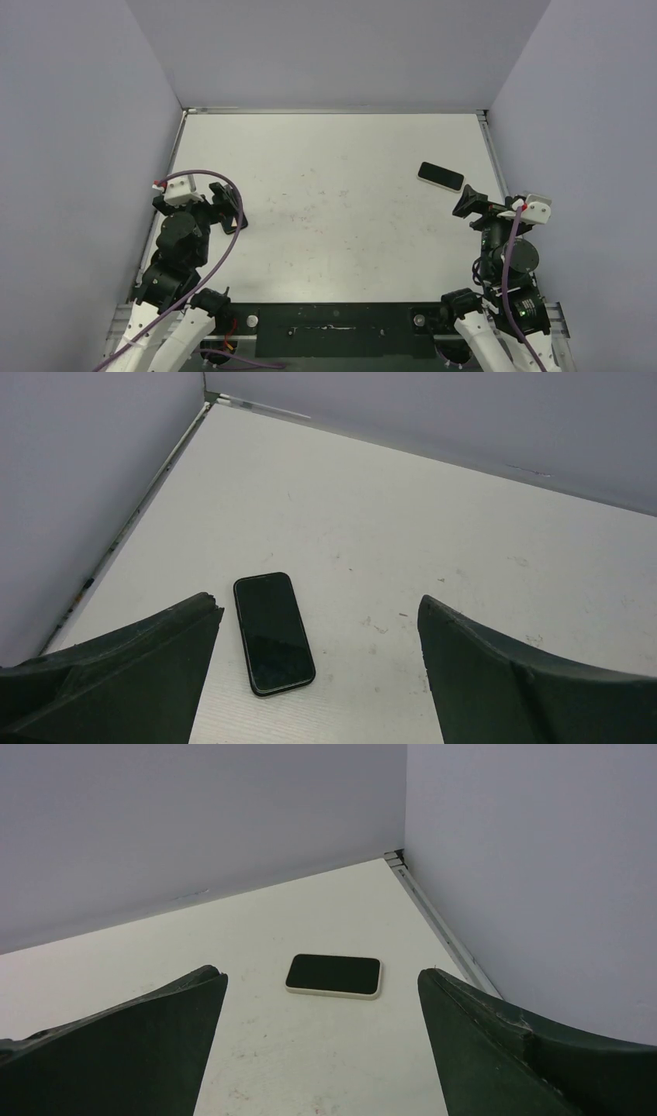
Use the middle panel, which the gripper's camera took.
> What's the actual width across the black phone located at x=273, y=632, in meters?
~0.075 meters
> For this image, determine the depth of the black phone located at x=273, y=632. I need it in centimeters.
~40.9 centimeters
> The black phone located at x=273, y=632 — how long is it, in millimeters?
~150 millimeters
